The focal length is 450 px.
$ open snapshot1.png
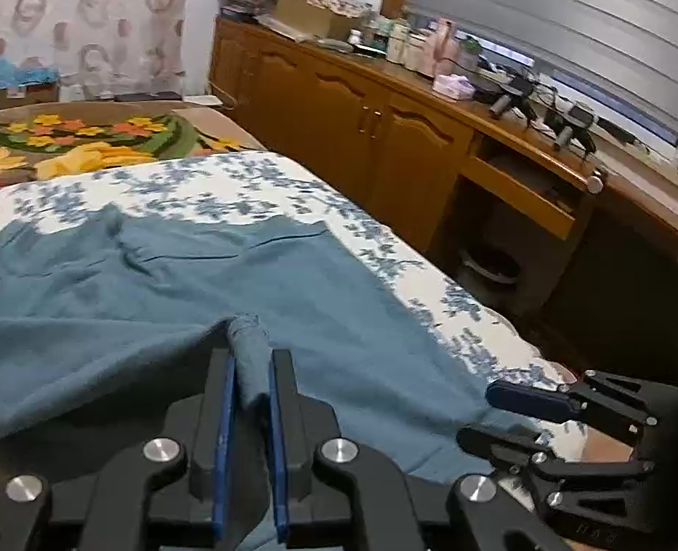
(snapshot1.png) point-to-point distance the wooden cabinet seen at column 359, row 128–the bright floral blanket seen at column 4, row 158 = 117cm
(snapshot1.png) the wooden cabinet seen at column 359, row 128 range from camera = 156cm
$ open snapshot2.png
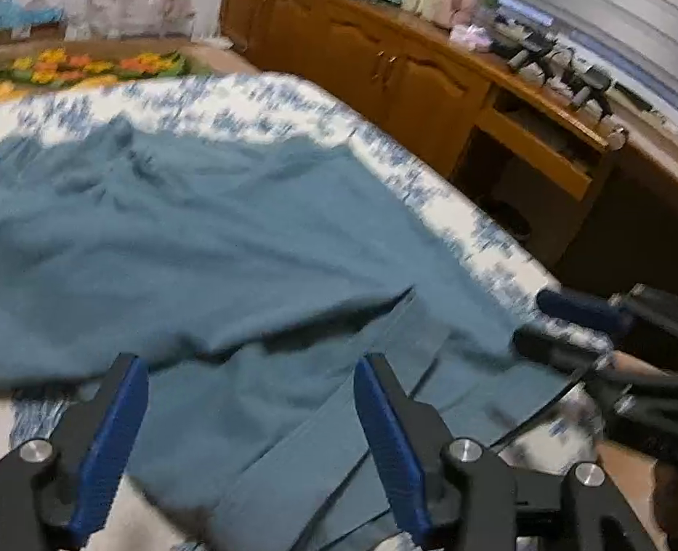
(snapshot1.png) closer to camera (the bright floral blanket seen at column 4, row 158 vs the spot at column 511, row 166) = the bright floral blanket seen at column 4, row 158
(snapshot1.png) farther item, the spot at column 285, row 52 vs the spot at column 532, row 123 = the spot at column 285, row 52
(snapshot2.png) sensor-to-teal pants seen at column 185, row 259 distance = 22cm
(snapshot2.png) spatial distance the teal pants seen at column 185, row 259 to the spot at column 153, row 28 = 207cm
